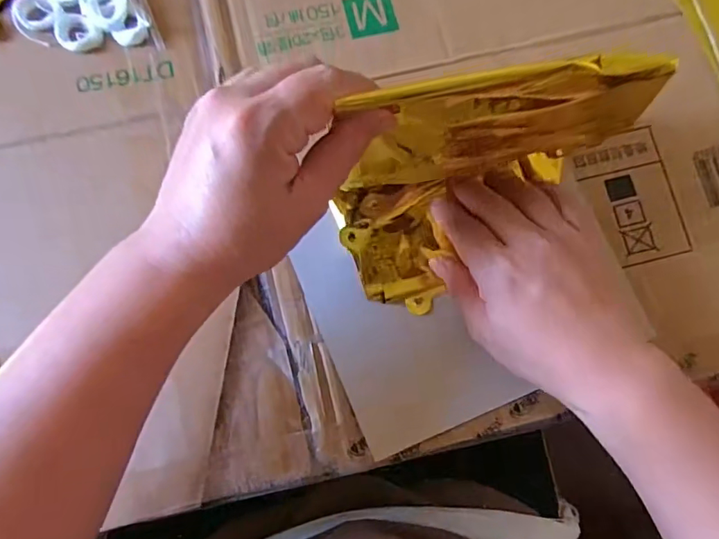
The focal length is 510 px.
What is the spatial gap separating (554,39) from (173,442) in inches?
14.09

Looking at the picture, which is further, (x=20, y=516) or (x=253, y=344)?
(x=253, y=344)

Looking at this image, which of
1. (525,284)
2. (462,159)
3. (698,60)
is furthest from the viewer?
(698,60)

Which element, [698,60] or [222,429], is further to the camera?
[698,60]

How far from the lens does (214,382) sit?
307 mm

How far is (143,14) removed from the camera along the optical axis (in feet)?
1.246

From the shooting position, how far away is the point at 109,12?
375mm

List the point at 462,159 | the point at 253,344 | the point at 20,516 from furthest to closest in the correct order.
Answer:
the point at 253,344 → the point at 462,159 → the point at 20,516

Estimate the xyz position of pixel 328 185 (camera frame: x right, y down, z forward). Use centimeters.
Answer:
(-1.4, -3.6, 23.7)

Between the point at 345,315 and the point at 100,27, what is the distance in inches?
10.27

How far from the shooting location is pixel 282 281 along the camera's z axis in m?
0.327

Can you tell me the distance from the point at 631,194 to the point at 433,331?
0.532 feet

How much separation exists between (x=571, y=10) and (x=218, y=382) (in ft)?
1.139

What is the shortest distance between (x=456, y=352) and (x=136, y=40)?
0.993ft

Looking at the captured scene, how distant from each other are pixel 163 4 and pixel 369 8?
5.68 inches

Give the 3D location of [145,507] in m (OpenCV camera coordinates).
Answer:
(-0.122, 0.137, 0.283)

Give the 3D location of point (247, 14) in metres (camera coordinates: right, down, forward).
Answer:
(-0.077, -0.174, 0.385)

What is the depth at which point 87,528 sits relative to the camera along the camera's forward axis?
228 mm

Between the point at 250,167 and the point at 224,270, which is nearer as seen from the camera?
the point at 250,167

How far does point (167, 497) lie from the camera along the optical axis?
28.7 cm

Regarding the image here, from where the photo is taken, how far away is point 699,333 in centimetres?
31.5

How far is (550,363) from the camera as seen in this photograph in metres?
0.248

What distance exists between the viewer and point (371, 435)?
0.977 ft
